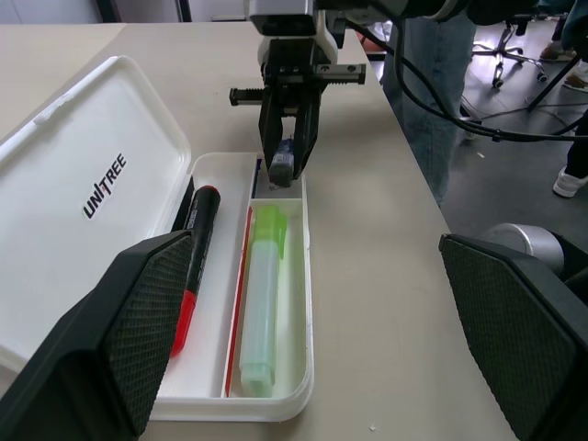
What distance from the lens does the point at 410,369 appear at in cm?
17.1

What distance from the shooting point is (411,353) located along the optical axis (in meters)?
0.18

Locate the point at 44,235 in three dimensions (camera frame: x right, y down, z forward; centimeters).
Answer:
(-10.4, 0.6, 15.0)

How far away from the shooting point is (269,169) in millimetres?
250

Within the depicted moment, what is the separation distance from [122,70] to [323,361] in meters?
0.21

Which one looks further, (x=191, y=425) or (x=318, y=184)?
(x=318, y=184)

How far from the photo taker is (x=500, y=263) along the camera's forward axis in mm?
75

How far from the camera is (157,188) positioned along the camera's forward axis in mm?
237

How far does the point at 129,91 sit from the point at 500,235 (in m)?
0.39

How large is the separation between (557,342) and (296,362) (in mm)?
131

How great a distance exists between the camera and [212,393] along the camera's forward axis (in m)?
0.16

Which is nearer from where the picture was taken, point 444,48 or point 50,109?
point 50,109

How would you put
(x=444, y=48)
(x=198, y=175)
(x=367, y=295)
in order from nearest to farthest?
1. (x=367, y=295)
2. (x=198, y=175)
3. (x=444, y=48)

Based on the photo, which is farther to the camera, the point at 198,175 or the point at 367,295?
the point at 198,175

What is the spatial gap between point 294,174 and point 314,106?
56 millimetres

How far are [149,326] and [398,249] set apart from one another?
0.19 m

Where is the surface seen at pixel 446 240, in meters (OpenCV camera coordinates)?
(0.042, 0.005, 0.100)

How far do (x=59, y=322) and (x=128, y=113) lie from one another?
19.4 centimetres

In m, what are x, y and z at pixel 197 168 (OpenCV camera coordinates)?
(-0.075, -0.042, 0.284)

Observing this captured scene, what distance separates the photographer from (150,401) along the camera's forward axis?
7.2cm

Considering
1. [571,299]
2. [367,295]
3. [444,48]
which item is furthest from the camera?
[444,48]

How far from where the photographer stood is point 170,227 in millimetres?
225

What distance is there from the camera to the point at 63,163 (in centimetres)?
16.9
